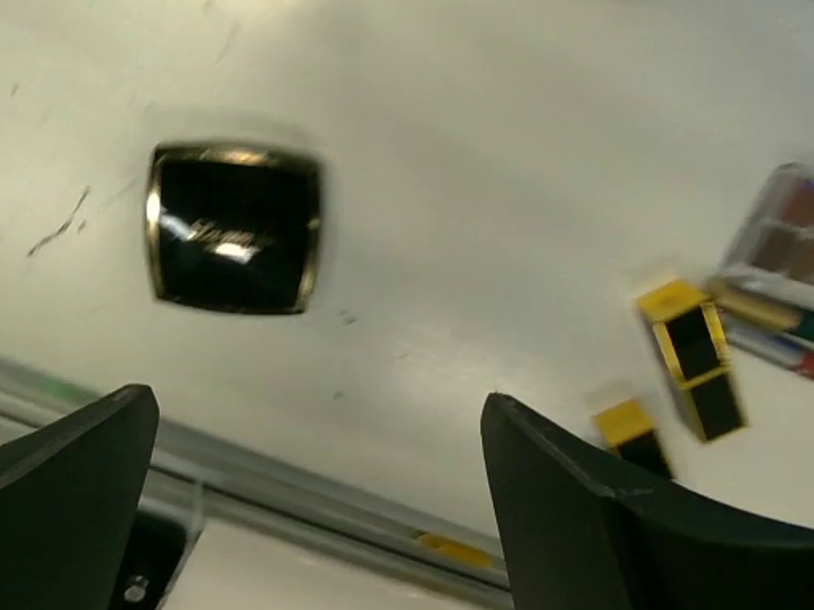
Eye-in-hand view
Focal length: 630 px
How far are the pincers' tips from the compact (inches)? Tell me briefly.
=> 4.3 inches.
